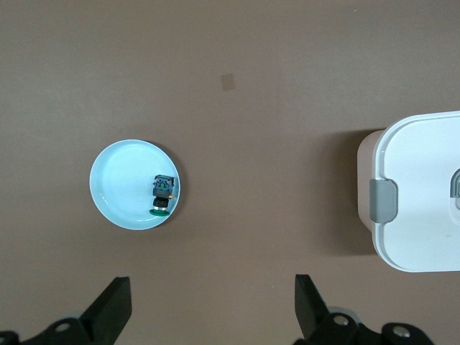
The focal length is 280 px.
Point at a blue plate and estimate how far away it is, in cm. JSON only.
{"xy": [125, 169], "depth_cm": 57.4}
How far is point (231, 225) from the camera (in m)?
0.583
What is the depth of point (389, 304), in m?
0.592
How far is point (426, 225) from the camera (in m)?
0.418
